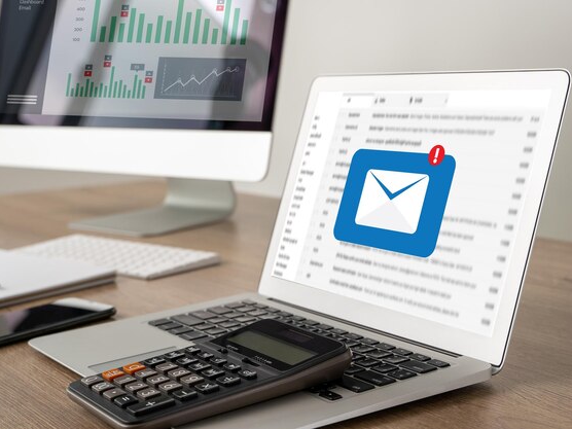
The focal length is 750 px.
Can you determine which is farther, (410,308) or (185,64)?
(185,64)

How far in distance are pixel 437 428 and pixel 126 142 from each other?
2.39 feet

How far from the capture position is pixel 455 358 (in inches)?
23.6

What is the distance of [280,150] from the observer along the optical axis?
1.61 meters

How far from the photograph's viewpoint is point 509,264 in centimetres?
60

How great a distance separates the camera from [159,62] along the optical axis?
105cm

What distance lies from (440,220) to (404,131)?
103mm

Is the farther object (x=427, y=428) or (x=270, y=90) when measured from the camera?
(x=270, y=90)

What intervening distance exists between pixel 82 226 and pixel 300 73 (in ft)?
1.91

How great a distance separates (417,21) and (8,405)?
103 cm

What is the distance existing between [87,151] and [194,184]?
0.26 m

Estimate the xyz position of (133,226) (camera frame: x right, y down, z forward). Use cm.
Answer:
(-25, 2, 122)

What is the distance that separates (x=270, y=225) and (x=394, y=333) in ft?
2.11

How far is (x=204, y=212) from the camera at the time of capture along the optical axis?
4.36ft

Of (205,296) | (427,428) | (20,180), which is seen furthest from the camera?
(20,180)

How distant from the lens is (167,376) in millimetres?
527

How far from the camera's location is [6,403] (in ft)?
1.85

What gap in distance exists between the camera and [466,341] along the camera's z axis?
0.60m

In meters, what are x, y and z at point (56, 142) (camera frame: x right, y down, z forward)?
(-0.36, -0.11, 1.16)

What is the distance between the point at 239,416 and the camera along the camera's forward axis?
504 mm

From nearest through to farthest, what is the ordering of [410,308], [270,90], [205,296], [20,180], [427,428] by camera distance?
[427,428]
[410,308]
[205,296]
[270,90]
[20,180]

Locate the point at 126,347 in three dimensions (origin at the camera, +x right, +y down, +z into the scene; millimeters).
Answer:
(-138, 114, 646)
